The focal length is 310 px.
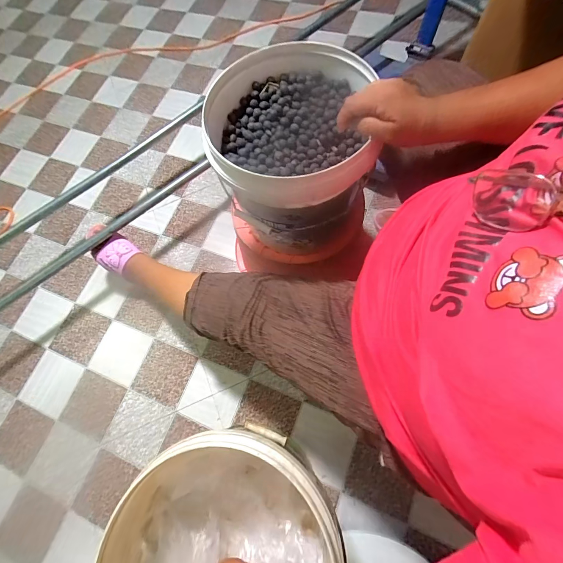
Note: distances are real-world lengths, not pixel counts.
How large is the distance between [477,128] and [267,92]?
0.316 m

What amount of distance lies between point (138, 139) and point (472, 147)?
1010 mm

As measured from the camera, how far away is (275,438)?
1.787ft

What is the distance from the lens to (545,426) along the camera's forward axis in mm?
149

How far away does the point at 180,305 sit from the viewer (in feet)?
2.150

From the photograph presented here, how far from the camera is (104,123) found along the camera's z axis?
3.394ft

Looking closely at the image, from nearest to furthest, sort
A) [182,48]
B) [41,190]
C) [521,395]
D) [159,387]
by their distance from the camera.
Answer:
1. [521,395]
2. [159,387]
3. [41,190]
4. [182,48]

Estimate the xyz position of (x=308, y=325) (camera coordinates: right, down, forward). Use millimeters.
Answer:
(38, 64, 449)

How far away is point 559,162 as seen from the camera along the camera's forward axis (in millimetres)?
186

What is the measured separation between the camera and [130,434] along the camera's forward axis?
74.4cm

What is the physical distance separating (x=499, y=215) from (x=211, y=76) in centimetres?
117.4

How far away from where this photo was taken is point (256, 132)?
1.607 feet

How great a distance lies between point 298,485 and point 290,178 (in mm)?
388

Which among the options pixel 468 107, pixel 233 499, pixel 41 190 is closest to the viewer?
pixel 468 107

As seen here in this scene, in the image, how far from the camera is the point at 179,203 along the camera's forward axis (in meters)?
0.939

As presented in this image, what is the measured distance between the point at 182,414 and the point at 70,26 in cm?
150.1

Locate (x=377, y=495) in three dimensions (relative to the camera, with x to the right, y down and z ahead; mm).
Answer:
(202, 456, 674)

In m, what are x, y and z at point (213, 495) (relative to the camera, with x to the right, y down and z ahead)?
(-0.116, 0.359, 0.519)

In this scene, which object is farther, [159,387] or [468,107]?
[159,387]

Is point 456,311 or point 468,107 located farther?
point 468,107

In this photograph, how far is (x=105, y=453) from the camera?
2.420 ft

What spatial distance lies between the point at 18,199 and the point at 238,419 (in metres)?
1.009

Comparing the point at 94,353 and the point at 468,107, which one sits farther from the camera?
the point at 94,353
